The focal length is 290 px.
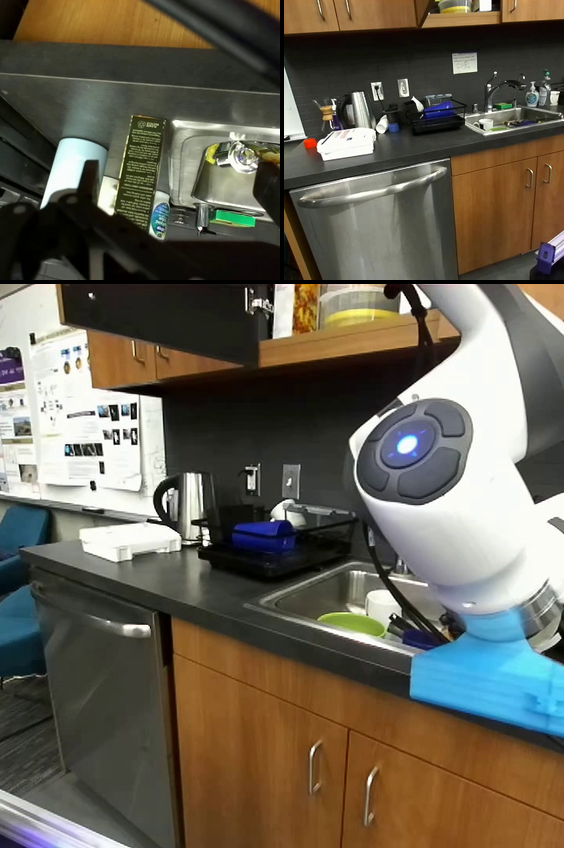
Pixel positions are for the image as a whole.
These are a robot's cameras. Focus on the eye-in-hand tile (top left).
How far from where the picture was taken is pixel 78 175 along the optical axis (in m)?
0.38

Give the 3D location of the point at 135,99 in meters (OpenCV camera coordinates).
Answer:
(-0.004, -0.036, 0.253)

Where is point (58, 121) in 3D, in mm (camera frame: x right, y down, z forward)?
(-101, -22, 348)

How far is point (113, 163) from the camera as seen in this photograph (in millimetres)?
469

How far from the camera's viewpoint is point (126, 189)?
25.7 centimetres

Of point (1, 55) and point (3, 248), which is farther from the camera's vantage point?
point (1, 55)

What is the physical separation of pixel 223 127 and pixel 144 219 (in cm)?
11.3

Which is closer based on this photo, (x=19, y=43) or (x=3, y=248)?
(x=3, y=248)

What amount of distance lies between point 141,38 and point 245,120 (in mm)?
125

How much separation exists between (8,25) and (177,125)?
0.20 meters

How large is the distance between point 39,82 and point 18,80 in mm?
21

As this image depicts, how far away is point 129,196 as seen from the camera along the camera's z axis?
255mm

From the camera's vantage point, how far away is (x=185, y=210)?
0.71 metres

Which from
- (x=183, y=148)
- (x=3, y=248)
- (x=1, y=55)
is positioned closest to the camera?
(x=3, y=248)

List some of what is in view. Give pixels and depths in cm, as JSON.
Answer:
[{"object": "dark green box", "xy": [141, 171], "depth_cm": 26.3}, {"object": "sink", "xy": [227, 186], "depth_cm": 62.8}]

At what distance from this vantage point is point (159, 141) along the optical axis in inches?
10.72

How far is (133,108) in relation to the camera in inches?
10.74

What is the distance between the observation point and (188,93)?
0.23 metres
